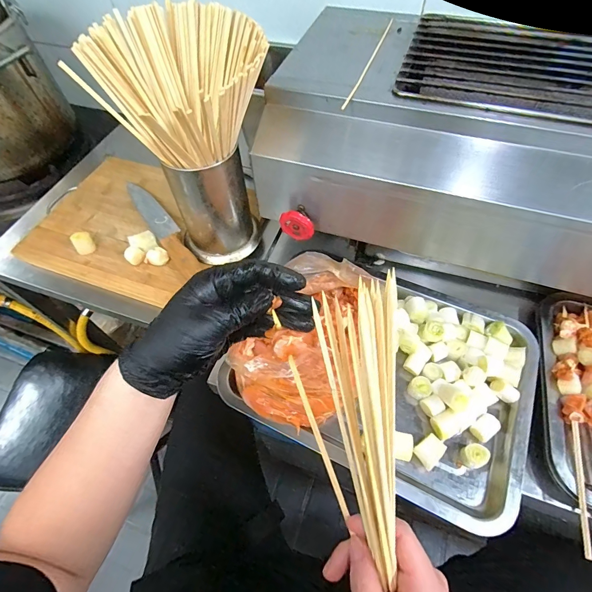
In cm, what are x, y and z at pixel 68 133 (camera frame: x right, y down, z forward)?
(-49.0, -35.0, 74.2)

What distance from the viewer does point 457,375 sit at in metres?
0.420

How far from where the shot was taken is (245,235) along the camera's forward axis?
1.709 feet

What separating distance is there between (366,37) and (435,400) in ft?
1.547

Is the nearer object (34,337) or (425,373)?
(425,373)

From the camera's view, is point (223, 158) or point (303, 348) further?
point (223, 158)

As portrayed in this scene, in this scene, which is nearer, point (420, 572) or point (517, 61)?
point (420, 572)

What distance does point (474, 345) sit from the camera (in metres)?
0.436

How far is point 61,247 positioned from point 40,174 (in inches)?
12.12

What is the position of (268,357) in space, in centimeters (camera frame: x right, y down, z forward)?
(-3.3, 7.4, 41.4)

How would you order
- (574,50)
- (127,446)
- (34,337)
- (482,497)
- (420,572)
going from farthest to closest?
(34,337), (574,50), (482,497), (127,446), (420,572)

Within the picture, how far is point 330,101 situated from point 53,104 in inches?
24.72

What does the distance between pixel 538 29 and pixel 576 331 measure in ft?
1.260

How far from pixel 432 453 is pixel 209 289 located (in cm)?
29.8

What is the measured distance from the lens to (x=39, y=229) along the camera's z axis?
0.573 meters

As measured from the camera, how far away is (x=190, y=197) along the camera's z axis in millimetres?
448

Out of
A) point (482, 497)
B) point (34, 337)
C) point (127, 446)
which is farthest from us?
point (34, 337)

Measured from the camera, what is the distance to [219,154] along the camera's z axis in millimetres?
391

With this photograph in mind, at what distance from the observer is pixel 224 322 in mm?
277

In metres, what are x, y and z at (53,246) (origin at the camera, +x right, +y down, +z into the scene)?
(-0.380, -0.077, 0.542)

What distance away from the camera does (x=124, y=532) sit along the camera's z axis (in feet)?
1.938

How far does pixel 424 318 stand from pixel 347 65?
0.331m

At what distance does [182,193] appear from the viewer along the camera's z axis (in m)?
0.445
